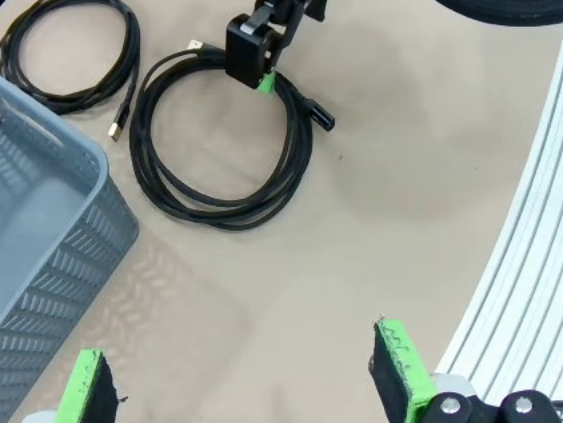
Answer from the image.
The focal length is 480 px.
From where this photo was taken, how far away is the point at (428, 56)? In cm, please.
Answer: About 46.3 centimetres.
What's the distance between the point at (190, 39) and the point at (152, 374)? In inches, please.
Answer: roughly 12.6 inches
